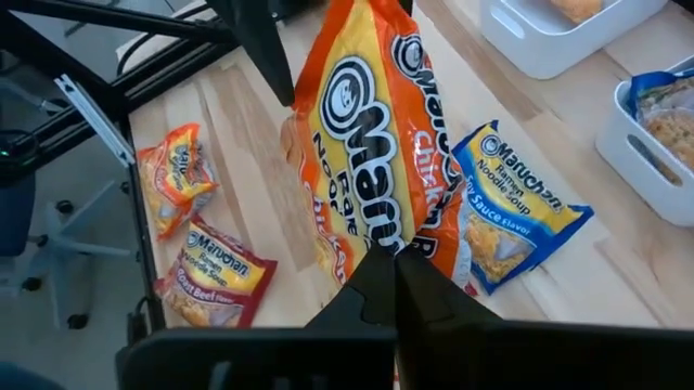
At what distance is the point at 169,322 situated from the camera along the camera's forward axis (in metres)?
0.436

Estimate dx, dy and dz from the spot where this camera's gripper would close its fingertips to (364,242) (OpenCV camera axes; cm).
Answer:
(-0.6, -0.4, 0.1)

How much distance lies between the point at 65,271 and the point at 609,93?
2.082 meters

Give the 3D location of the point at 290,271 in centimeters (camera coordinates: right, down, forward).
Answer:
(-7.3, 9.0, 41.9)

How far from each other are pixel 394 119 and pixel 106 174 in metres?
2.121

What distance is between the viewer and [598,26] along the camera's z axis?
363mm

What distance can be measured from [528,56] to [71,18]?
583 millimetres

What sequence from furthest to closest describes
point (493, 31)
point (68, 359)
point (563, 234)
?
point (68, 359), point (493, 31), point (563, 234)

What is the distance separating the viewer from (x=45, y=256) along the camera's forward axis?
5.115ft

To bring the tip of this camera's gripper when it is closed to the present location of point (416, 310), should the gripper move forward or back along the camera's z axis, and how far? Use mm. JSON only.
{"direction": "back", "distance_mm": 42}

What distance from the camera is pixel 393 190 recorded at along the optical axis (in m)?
0.103

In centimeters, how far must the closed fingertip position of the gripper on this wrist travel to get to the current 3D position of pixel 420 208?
1.9

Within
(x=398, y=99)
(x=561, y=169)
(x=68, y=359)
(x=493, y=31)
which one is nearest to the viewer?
(x=398, y=99)

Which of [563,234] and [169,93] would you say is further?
[169,93]

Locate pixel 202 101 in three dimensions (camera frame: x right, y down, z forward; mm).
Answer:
(-243, -157, 567)

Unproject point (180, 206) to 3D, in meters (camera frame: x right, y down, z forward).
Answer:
(-0.224, 0.012, 0.456)

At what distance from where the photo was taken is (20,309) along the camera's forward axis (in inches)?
64.06

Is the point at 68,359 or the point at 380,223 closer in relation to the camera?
the point at 380,223

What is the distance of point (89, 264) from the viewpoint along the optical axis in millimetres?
1605

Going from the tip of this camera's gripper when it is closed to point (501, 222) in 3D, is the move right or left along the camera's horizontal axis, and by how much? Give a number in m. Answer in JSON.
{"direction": "right", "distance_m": 0.132}

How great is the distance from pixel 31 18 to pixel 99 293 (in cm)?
143.8

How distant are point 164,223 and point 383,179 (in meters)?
0.452

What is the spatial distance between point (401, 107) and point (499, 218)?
0.864 ft

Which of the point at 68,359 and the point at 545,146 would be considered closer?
the point at 545,146

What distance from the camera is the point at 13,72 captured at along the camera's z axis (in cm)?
206.9

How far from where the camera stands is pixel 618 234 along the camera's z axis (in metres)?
0.338

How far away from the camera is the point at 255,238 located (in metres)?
0.448
